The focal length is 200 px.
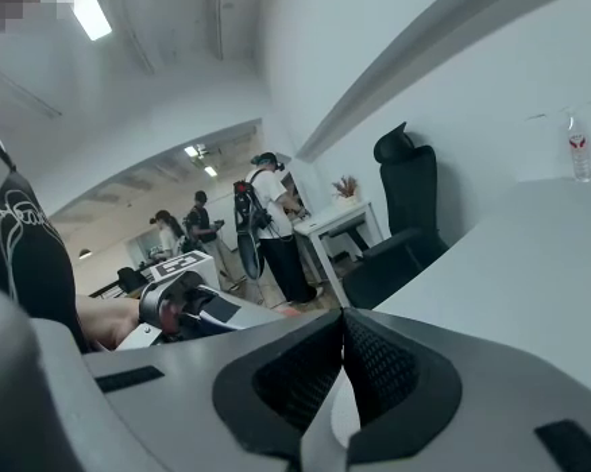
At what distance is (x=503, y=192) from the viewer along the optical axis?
54.7 centimetres

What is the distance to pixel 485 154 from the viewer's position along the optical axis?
560mm

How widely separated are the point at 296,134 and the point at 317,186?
0.72 meters

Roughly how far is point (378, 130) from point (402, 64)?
0.45m

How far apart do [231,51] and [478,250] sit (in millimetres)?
3174

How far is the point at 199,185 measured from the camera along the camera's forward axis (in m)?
5.25

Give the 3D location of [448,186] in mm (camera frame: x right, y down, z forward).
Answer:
(757, -240, 815)

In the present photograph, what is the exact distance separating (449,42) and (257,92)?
2.36 metres

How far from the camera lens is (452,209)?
85.1 cm

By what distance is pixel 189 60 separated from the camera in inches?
79.85

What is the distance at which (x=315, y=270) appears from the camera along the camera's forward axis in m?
2.35

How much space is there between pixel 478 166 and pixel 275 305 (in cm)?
230.5

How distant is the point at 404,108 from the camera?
2.756 feet

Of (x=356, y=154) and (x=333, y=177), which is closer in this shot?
(x=356, y=154)

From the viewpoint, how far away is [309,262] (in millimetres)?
2342

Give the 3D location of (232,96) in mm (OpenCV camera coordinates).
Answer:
(-846, -1666, 2214)

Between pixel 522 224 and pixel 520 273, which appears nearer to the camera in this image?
pixel 520 273

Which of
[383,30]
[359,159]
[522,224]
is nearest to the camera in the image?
[522,224]

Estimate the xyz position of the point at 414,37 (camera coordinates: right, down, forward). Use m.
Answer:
(0.449, -0.835, 0.521)

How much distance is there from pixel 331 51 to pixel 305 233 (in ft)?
4.06

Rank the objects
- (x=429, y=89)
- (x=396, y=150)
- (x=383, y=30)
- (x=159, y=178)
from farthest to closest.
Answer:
(x=159, y=178), (x=396, y=150), (x=429, y=89), (x=383, y=30)

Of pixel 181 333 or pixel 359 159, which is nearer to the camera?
pixel 181 333

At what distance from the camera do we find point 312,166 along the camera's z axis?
2.39m
